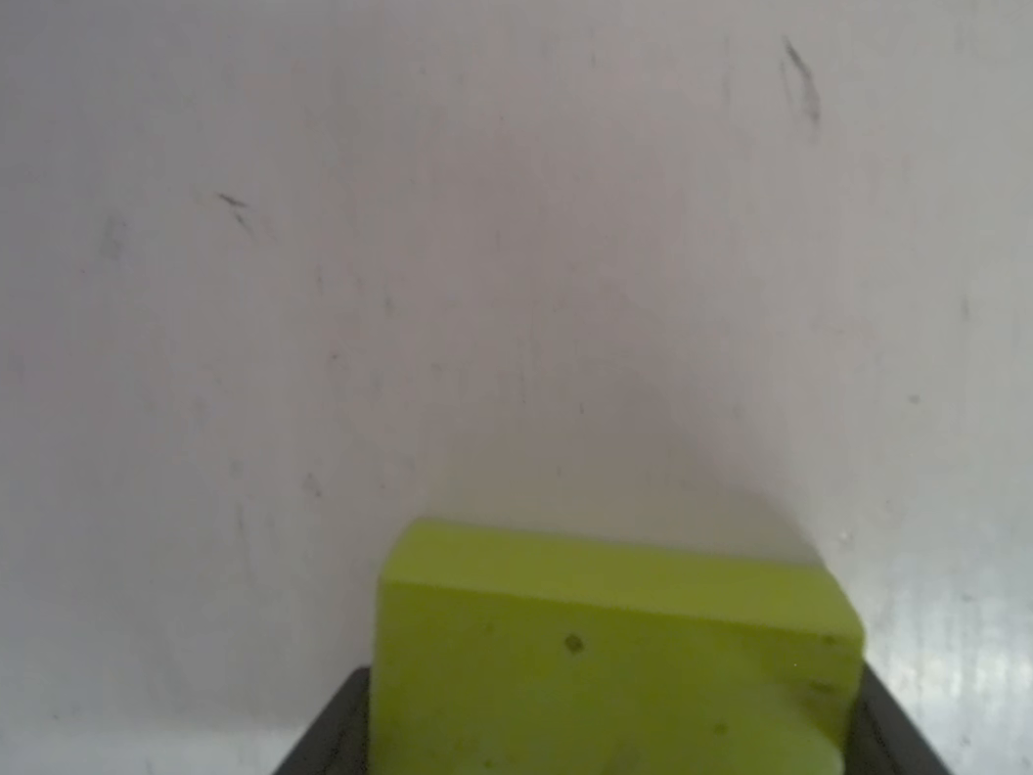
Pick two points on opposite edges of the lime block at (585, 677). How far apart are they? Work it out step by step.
Physical size ≈ 5.6 cm
Opposite edges: (374, 654), (854, 708)
Apparent size = √((854 - 374)² + (708 - 654)²) = 483 px
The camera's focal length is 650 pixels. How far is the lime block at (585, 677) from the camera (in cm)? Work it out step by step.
Depth = focal length · physical size / apparent size = 650 · 5.6 / 483 = 7.5 cm
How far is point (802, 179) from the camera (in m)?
0.08
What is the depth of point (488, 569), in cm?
8.0
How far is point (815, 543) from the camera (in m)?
0.09
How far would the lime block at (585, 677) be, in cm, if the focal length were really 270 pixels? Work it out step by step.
Depth = focal length · physical size / apparent size = 270 · 5.6 / 483 = 3.1 cm
